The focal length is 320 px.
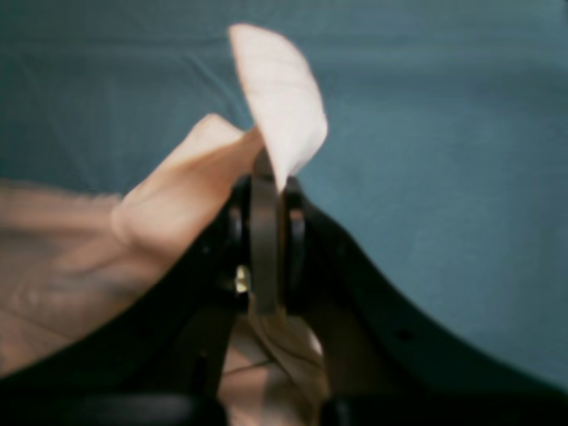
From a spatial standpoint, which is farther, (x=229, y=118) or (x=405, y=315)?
(x=229, y=118)

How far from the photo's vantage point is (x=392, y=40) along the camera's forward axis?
233 millimetres

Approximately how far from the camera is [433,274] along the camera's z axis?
8.02 inches

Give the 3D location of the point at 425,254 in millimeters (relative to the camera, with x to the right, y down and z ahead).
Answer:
(89, 26, 207)

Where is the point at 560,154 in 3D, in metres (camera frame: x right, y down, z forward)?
(0.163, -0.034, 0.194)

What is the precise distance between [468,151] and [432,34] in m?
0.086

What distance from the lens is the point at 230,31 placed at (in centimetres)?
27.7

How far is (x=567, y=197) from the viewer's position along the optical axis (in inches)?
7.49

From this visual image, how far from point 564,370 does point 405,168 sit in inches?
5.55

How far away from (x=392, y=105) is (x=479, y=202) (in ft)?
0.281

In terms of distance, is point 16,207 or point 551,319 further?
point 16,207

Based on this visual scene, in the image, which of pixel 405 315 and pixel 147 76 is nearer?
pixel 405 315

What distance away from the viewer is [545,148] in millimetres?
197

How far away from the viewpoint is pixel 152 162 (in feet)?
0.921

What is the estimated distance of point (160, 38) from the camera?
298mm

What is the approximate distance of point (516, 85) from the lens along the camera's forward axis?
0.677 feet

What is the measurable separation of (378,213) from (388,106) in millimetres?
76

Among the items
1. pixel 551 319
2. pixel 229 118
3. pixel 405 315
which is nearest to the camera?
pixel 405 315

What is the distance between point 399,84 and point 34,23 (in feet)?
1.324

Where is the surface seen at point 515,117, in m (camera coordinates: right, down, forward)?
(0.143, -0.059, 0.204)

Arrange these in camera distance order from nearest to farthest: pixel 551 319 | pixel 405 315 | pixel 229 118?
pixel 405 315, pixel 551 319, pixel 229 118

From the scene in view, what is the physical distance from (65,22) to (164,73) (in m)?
0.156

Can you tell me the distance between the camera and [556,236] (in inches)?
7.42
